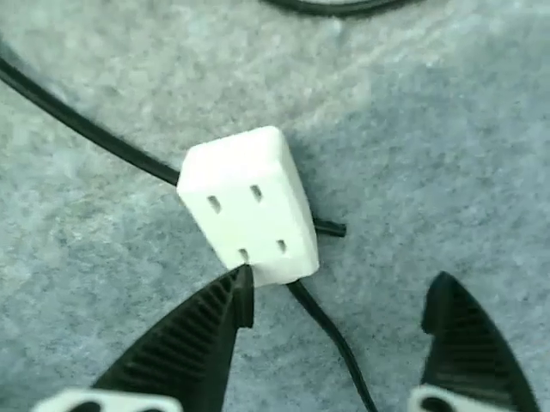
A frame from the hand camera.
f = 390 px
How far away does the grey carpet at x=447, y=129 sit from the point where this was shot? [meters] A rough figure will do.
0.13 m

Report the depth value at the white outlet block at x=250, y=205. [meters] A rough figure will do.
0.11 m

From where this photo was taken, how far away is the spot at x=430, y=65? [meters] A rough figure will do.
0.12 m

I need to know which of the spot at x=392, y=372 and the spot at x=171, y=266 is farther from the camera.
the spot at x=392, y=372

